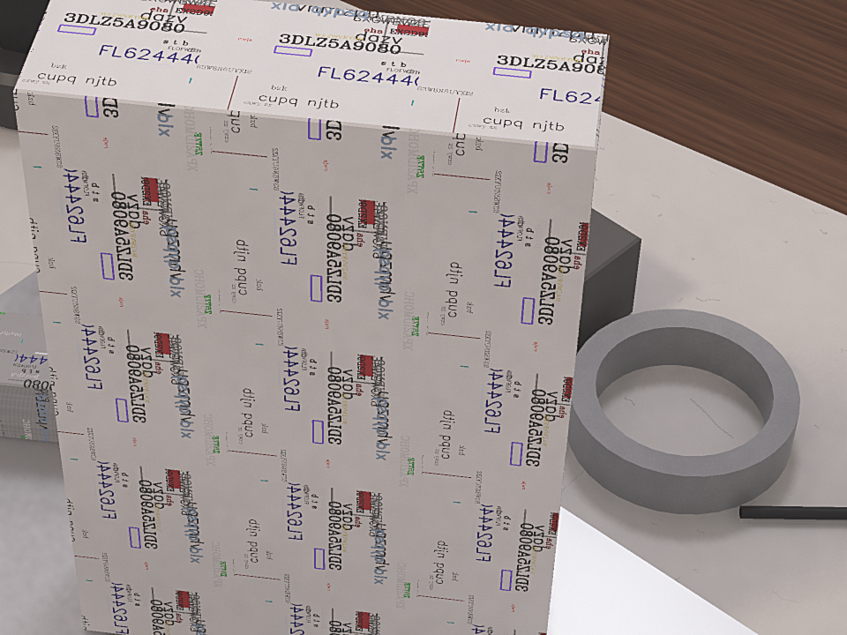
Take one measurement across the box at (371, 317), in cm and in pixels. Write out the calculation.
True size: about 18.3 cm
Edges: (42, 317), (579, 317)
Apparent size = 579 - 42 = 537 px
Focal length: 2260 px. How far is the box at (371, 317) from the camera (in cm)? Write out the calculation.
Depth = focal length * true size / apparent size = 2260 * 18.3 / 537 = 77.0 cm
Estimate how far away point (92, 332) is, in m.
0.773
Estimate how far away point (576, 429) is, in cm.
95.6
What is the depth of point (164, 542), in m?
0.848
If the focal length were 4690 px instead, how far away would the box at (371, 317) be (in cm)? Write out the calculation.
Depth = focal length * true size / apparent size = 4690 * 18.3 / 537 = 159.8 cm
